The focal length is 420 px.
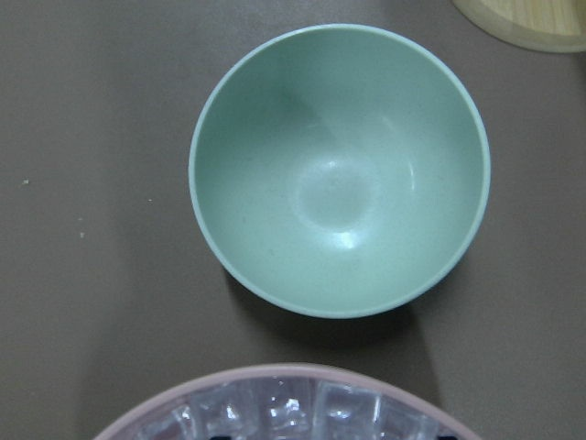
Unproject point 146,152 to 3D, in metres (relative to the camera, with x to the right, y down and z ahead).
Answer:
(-0.090, -0.040, 0.258)

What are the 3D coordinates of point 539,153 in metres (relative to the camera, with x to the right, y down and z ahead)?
(0.140, -0.037, 0.241)

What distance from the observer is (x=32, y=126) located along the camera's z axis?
0.870 feet

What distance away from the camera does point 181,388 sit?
146 mm

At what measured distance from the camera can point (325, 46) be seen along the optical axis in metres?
0.207

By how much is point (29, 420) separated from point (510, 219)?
300 millimetres

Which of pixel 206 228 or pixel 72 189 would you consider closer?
pixel 206 228

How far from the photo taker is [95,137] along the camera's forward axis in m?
0.261

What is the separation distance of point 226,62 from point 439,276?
0.178 metres

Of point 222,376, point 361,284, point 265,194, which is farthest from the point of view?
point 265,194

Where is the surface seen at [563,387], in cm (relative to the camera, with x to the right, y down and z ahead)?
(14.4, 9.0, 22.6)

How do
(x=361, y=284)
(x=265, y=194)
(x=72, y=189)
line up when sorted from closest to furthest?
1. (x=361, y=284)
2. (x=265, y=194)
3. (x=72, y=189)

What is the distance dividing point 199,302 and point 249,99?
11.8 centimetres

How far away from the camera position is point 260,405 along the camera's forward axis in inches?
6.40

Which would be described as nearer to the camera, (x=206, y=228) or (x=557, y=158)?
(x=206, y=228)

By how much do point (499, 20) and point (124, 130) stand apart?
0.231 meters

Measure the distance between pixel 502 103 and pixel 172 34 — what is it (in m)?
0.204

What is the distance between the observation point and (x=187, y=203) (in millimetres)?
253

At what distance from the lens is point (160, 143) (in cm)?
25.8

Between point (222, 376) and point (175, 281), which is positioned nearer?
point (222, 376)

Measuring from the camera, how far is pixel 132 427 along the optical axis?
0.490ft

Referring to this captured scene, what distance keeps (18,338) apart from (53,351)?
0.023m

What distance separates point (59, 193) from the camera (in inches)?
10.20
